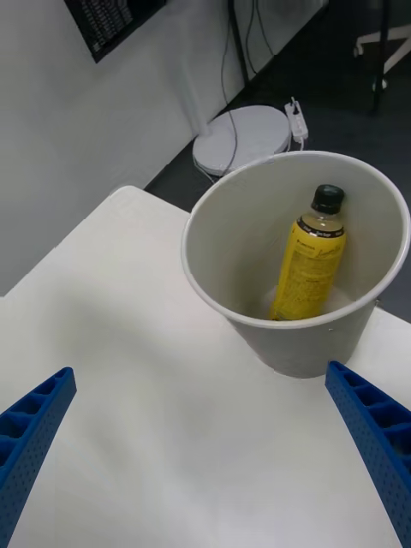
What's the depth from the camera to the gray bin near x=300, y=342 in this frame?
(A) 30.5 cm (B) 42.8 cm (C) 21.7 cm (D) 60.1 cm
A
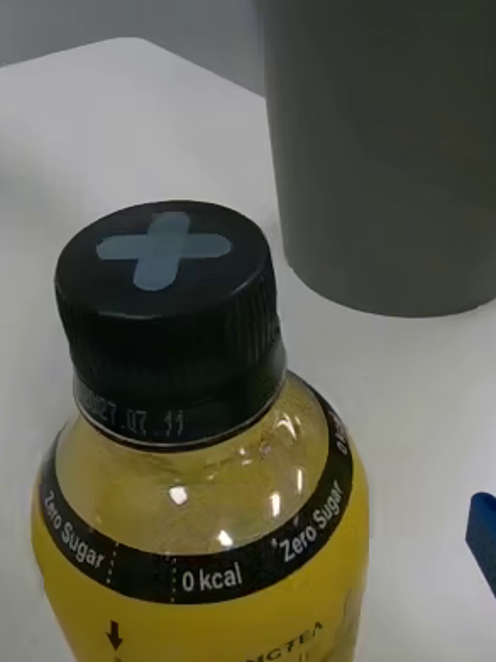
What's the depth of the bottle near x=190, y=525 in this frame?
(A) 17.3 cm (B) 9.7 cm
B
